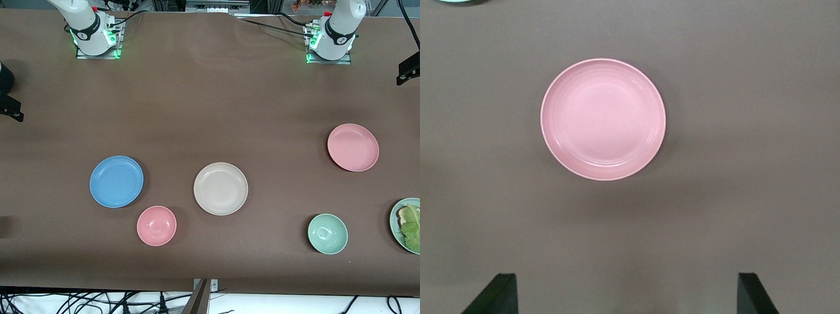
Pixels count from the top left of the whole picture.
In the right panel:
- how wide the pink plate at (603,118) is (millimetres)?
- 199 millimetres
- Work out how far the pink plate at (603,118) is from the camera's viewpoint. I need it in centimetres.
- 61 centimetres
